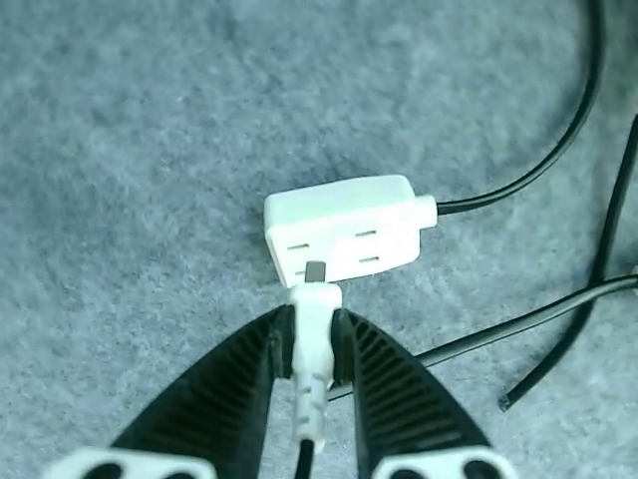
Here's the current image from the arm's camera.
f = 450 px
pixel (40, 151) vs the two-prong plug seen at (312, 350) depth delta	4 cm
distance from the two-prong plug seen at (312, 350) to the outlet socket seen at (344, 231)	4 cm
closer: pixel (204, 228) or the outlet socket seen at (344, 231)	the outlet socket seen at (344, 231)
